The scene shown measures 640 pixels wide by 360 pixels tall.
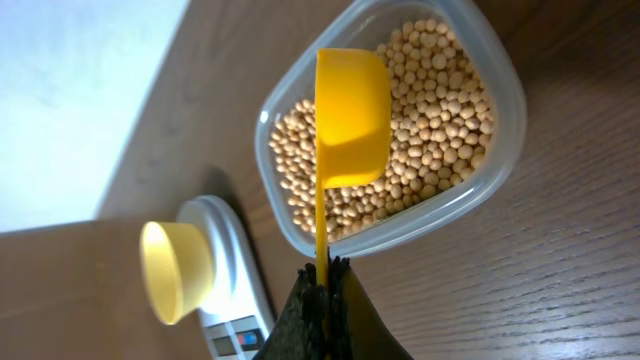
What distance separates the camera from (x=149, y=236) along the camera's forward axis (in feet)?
1.306

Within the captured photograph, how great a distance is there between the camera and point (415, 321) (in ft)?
0.779

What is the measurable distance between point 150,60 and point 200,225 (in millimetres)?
315

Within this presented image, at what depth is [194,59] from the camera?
0.452m

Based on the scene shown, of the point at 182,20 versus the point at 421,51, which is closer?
the point at 421,51

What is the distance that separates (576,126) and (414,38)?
0.094 metres

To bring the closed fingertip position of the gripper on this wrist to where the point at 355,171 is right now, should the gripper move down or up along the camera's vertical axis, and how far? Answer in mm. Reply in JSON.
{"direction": "up", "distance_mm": 37}

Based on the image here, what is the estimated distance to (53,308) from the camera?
894 mm

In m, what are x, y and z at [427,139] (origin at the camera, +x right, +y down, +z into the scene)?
(0.060, -0.021, 0.176)

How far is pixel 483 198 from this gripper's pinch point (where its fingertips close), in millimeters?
85

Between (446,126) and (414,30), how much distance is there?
54 mm

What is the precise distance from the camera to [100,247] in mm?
983

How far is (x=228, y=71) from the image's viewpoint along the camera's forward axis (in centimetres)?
39.3

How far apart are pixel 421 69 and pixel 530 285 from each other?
0.450 feet

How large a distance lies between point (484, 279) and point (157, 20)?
0.514 metres

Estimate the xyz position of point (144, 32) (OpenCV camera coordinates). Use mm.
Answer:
(-254, -215, 475)

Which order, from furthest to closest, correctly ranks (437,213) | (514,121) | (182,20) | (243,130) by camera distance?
(182,20) → (243,130) → (437,213) → (514,121)

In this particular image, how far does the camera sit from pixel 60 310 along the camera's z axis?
0.900 m

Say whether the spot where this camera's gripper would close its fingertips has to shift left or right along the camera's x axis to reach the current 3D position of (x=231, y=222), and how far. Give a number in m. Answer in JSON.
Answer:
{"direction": "left", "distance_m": 0.099}

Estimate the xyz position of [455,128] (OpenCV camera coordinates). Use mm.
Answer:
(71, -26, 167)

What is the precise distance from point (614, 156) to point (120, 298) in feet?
3.320

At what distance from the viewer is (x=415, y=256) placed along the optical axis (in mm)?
235

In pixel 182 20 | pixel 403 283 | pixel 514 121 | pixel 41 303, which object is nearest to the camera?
pixel 514 121

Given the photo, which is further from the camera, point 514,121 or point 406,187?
point 406,187

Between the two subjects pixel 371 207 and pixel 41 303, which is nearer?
pixel 371 207

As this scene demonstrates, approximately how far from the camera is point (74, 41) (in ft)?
1.465

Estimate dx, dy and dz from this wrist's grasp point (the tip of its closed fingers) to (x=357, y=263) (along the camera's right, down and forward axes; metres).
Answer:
(0.034, 0.037, 0.179)
